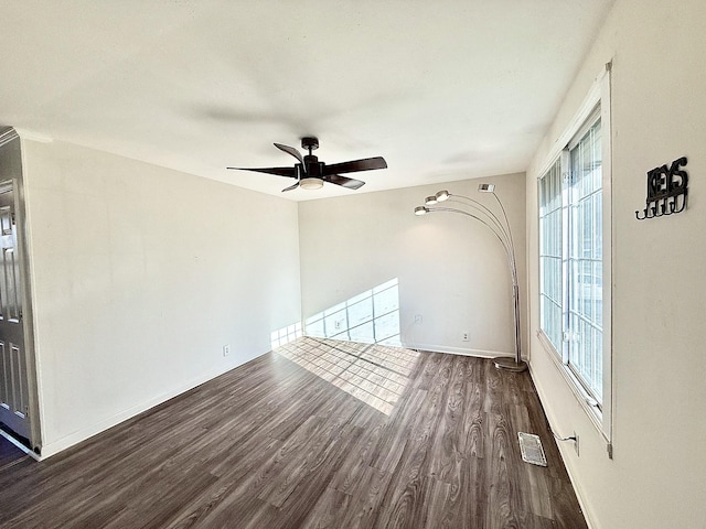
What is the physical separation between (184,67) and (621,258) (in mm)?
2212

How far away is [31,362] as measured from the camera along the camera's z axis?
2336 millimetres

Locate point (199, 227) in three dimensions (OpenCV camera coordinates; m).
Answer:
(-1.84, -0.44, 3.58)

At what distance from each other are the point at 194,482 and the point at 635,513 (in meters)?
2.37

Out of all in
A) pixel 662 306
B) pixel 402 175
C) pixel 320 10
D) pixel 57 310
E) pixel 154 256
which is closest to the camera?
pixel 662 306

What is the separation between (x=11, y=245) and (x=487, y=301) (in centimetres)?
497

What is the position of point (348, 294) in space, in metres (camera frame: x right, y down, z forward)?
(-0.08, 0.51, 5.09)

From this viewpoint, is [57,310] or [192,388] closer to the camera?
[57,310]

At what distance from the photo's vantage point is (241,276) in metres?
4.19

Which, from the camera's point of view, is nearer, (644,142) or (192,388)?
(644,142)

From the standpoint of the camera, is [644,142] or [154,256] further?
[154,256]

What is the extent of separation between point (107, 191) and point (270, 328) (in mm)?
2774

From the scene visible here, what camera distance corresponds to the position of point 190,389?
343cm

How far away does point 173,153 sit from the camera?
9.21 ft

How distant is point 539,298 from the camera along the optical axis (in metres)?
3.06

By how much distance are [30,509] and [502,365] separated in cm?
434

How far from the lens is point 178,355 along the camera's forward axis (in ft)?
10.9

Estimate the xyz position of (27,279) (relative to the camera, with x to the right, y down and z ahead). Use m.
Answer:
(-2.51, 0.11, 2.30)

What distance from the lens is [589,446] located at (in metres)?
1.65

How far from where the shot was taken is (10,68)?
1.49 metres

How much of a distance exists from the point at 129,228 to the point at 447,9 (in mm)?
3131

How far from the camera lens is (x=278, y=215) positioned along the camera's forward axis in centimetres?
491

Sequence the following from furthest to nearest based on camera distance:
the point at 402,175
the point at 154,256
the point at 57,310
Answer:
the point at 402,175 → the point at 154,256 → the point at 57,310
